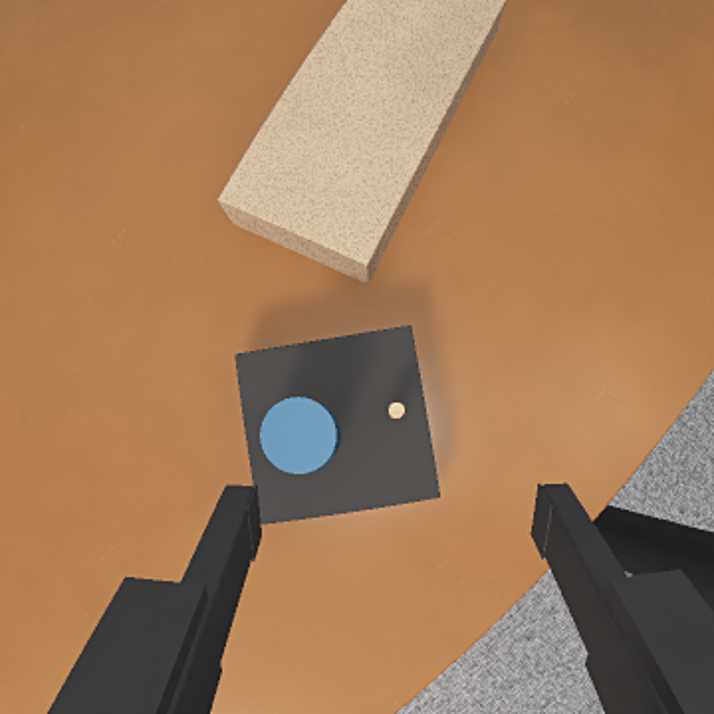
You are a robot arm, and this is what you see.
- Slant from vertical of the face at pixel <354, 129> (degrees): 90
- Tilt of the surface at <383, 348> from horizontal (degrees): 0
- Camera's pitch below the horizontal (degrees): 82
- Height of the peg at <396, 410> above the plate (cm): 1.8
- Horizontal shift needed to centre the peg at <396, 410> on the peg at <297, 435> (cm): 5.6
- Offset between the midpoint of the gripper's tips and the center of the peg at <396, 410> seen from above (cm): 4.1
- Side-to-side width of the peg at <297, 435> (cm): 4.2
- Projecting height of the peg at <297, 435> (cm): 4.1
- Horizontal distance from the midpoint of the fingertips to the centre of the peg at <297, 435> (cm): 5.6
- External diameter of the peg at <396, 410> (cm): 0.9
